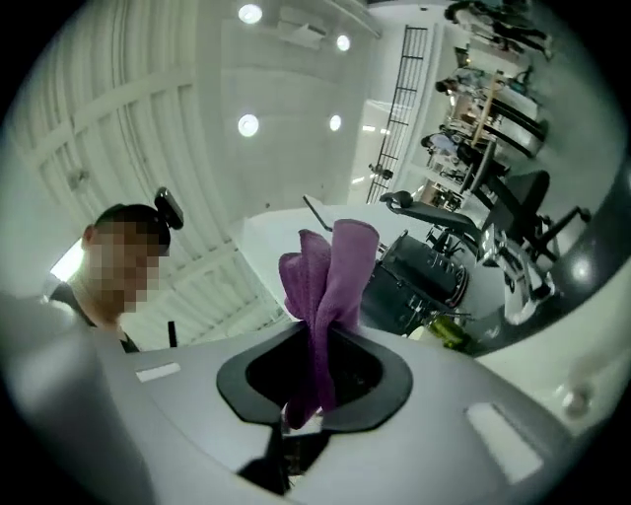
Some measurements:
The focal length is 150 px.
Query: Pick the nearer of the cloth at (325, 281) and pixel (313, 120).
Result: the cloth at (325, 281)
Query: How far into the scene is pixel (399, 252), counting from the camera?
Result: 1.64 metres
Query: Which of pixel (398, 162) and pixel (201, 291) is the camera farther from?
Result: pixel (398, 162)
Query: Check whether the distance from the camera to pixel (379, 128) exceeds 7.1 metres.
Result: no
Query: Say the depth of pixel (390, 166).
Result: 4.80 metres
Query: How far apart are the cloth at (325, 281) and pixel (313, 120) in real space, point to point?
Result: 5.64 metres
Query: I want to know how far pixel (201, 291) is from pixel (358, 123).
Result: 6.81 metres
